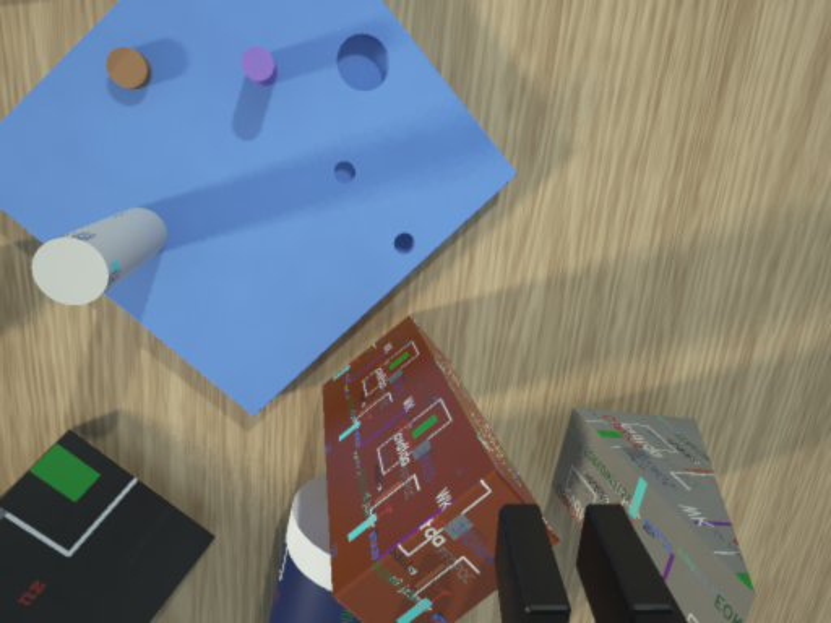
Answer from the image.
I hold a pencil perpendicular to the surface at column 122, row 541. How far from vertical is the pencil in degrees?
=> 34 deg
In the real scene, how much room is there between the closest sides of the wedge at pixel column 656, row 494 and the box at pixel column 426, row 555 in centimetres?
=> 7cm
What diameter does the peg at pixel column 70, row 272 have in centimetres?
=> 2cm
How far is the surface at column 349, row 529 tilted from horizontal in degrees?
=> 90 deg
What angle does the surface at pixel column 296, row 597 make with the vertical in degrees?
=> 37 deg
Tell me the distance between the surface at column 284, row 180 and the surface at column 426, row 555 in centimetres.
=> 15cm
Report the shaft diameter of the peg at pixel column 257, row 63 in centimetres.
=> 1cm
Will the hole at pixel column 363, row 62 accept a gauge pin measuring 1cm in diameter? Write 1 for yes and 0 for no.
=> 1
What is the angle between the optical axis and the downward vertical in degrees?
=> 20 deg
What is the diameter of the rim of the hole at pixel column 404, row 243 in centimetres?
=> 1cm
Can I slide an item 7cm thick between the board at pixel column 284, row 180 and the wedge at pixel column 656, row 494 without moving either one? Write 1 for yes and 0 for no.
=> 1
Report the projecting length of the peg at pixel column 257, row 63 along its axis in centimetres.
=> 2cm
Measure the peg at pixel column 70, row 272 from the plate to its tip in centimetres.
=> 7cm
